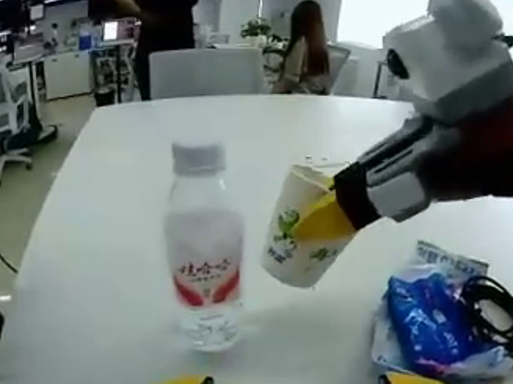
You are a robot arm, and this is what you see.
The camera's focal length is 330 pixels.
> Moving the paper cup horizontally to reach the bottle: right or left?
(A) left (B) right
(A)
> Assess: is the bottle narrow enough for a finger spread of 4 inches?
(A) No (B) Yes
(B)
